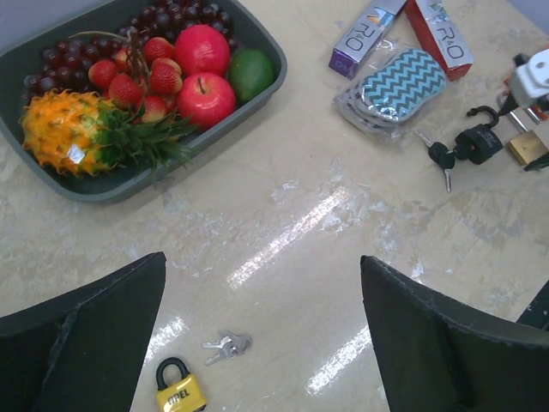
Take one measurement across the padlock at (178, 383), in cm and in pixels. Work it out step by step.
Physical span ≈ 4.5 cm
Edges: (157, 385), (197, 383)
Span in the image = √((197 - 157)² + (385 - 383)²) = 40 px
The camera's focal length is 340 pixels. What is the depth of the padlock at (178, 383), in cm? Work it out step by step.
Distance = focal length × physical span / span in the image = 340 × 4.5 / 40 = 38.2 cm
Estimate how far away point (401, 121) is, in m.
0.47
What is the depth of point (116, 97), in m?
0.41
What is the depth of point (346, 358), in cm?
41.1
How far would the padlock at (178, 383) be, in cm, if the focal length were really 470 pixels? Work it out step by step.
Distance = focal length × physical span / span in the image = 470 × 4.5 / 40 = 52.9 cm
